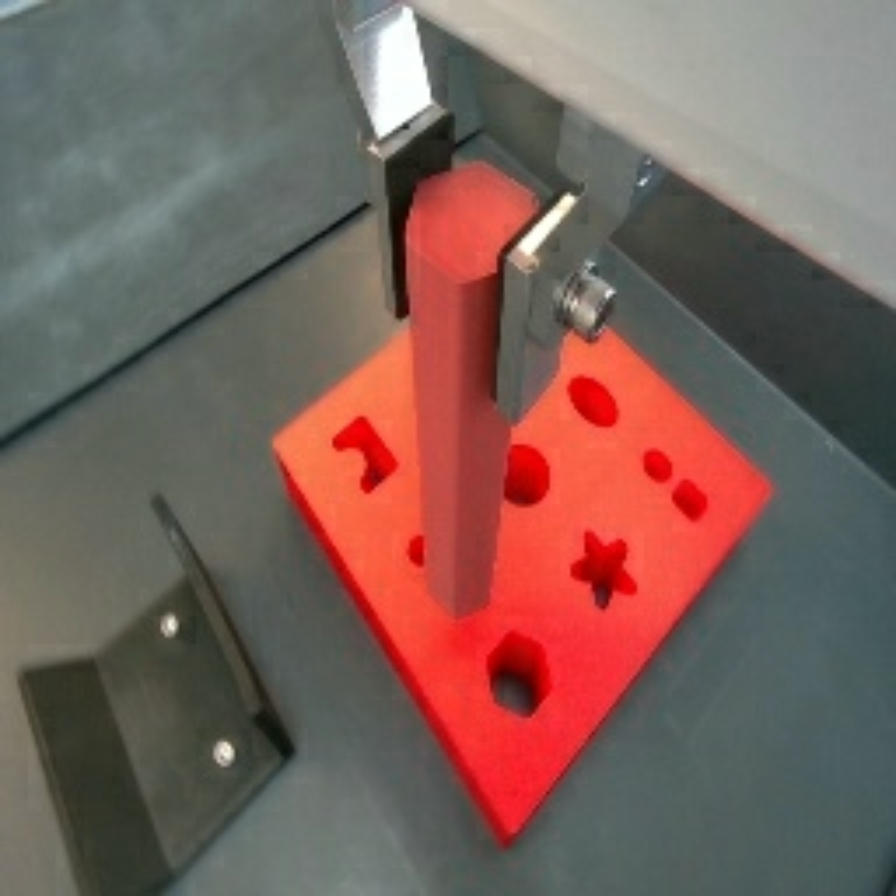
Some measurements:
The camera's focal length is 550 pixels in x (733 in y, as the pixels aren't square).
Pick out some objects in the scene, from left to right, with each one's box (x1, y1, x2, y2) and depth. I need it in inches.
black metal bracket: [21, 497, 294, 896]; 12.5 in
red shape sorting board: [273, 332, 770, 844]; 13.2 in

